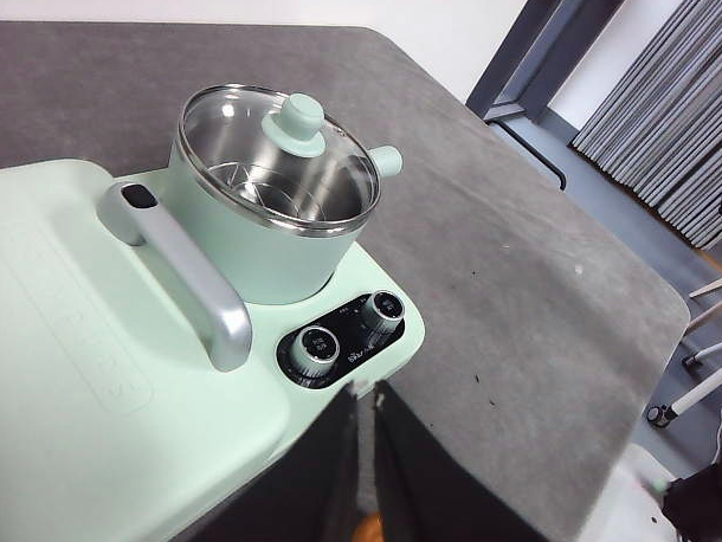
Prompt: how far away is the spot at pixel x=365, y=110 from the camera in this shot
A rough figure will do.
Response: 83 centimetres.

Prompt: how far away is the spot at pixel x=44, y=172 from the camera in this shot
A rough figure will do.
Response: 37 centimetres.

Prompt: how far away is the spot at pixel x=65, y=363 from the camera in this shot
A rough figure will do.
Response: 29 centimetres.

